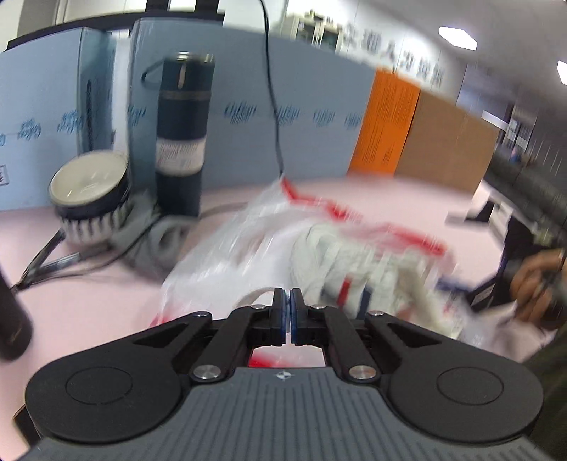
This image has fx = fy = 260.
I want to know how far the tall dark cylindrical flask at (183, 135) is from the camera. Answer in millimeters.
285
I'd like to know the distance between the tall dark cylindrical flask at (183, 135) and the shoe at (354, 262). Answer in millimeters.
240
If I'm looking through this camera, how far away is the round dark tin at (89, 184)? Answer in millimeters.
289
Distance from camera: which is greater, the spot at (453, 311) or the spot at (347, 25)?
spot at (347, 25)
